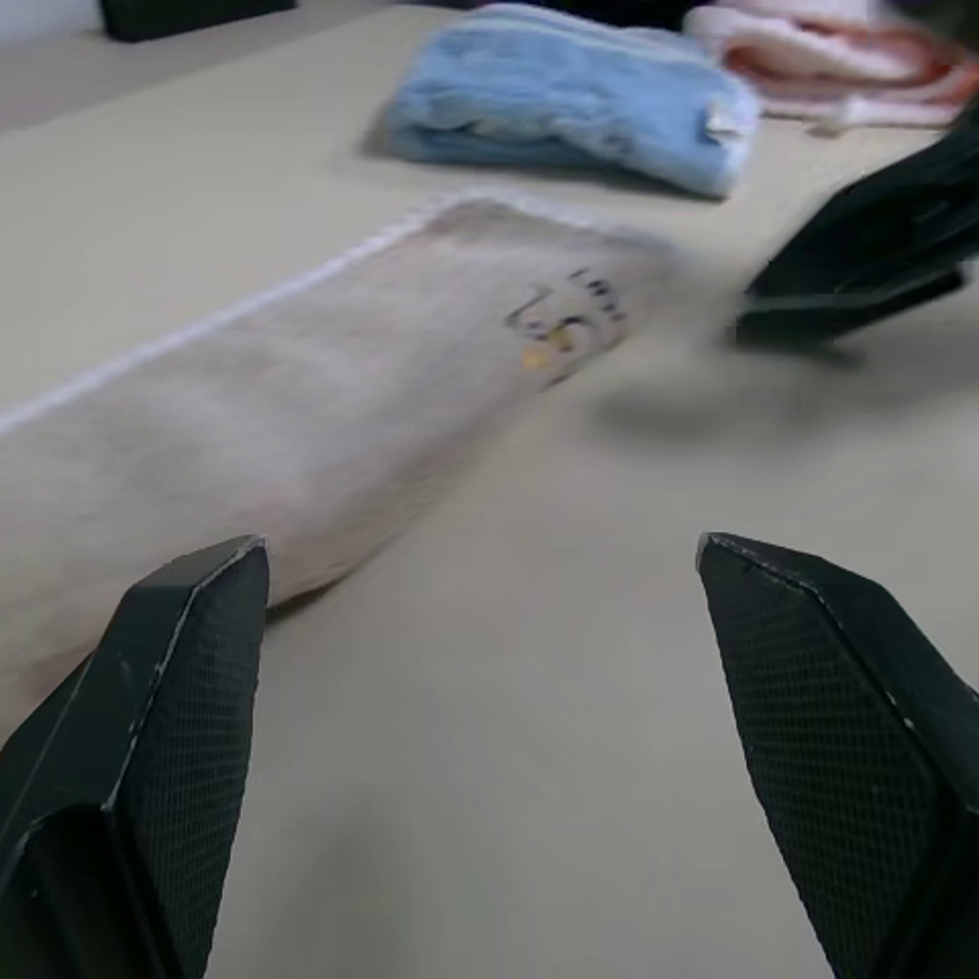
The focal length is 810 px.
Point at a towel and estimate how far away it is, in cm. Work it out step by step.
Position in the image: (521, 86)
Endpoints: (407, 74), (756, 118)
Span in pixels = √((756 - 407)² + (118 - 74)²) = 352 px
Real span ≈ 15.9 cm
Distance = focal length × real span / span in pixels = 810 × 15.9 / 352 = 36.6 cm
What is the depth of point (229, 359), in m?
0.248
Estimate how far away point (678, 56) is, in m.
0.412
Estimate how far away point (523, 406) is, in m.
0.230
